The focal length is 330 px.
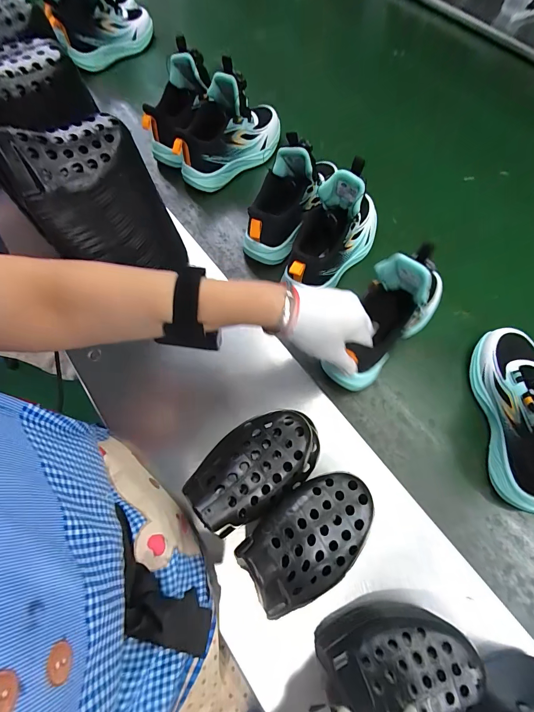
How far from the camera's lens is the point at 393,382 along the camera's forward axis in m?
0.431

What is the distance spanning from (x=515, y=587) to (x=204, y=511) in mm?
338

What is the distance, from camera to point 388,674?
260 mm

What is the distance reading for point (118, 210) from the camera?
1.209 ft

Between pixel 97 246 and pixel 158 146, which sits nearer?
pixel 97 246

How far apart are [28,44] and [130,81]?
344 mm

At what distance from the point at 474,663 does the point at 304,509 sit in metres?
0.176

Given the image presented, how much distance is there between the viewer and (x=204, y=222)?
555 millimetres

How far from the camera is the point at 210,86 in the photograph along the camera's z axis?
50.0 centimetres

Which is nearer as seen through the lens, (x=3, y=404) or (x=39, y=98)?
(x=3, y=404)

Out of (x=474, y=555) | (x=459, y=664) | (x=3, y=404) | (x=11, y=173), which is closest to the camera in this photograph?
(x=3, y=404)

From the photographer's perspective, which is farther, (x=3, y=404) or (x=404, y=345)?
(x=404, y=345)

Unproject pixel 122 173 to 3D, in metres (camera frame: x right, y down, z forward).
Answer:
(-0.156, -0.197, 0.360)

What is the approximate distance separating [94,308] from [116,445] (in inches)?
6.46

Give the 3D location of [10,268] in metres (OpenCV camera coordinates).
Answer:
(-0.191, -0.065, 0.248)

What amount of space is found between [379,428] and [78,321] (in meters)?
0.346

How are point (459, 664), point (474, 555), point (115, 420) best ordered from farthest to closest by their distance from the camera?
point (115, 420) > point (474, 555) > point (459, 664)

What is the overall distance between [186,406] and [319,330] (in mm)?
232

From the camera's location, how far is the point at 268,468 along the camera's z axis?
303mm

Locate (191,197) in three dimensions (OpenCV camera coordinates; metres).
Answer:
(-0.129, -0.270, 0.569)

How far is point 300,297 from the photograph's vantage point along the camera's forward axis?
1.041ft

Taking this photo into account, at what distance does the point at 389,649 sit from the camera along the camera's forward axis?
276 mm

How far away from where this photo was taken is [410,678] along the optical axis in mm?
261
